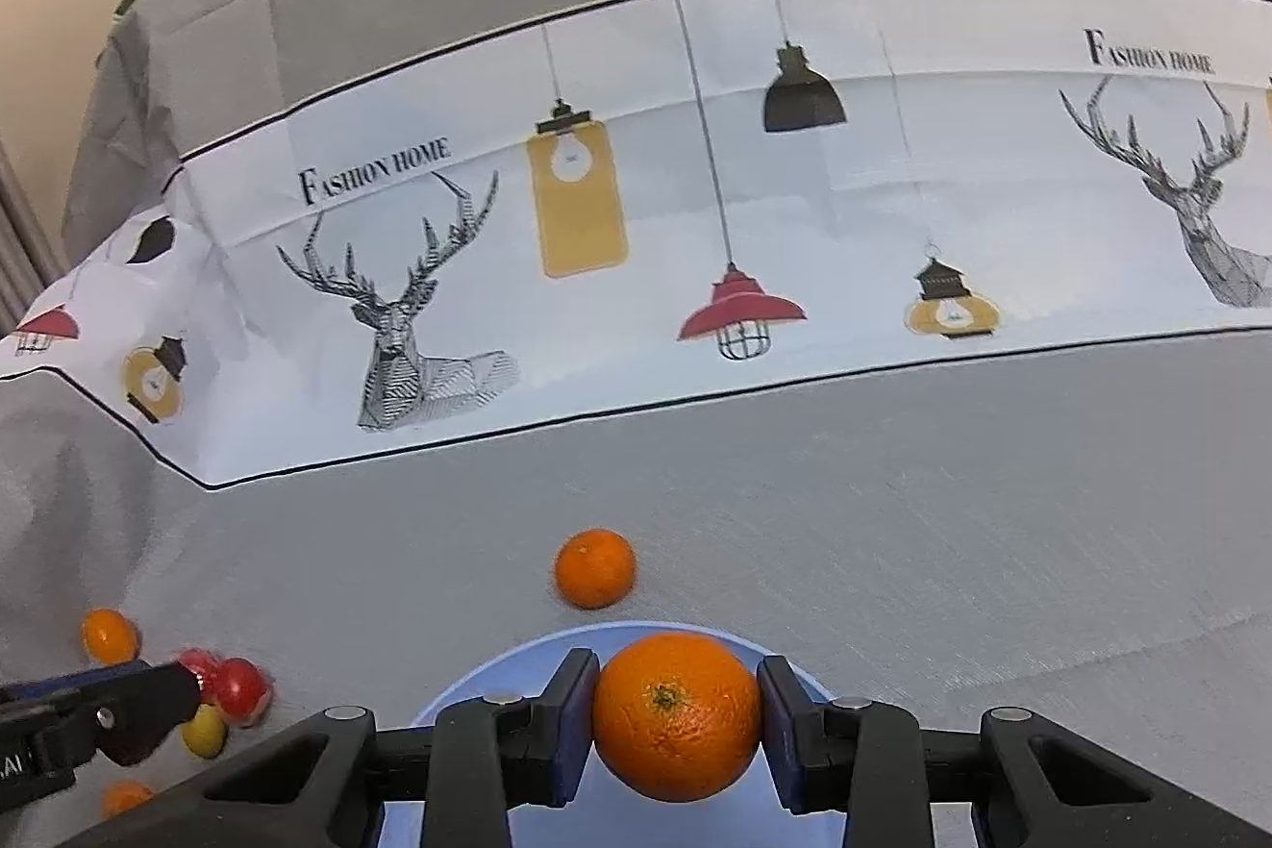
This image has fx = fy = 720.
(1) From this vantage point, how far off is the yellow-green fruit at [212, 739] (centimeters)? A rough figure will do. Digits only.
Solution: 29
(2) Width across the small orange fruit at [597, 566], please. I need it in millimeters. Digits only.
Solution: 38
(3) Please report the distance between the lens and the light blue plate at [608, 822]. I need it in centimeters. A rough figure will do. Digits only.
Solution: 25
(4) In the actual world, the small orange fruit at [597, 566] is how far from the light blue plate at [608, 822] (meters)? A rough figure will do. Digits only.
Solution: 0.12
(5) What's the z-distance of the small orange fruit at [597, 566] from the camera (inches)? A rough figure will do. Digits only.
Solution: 13
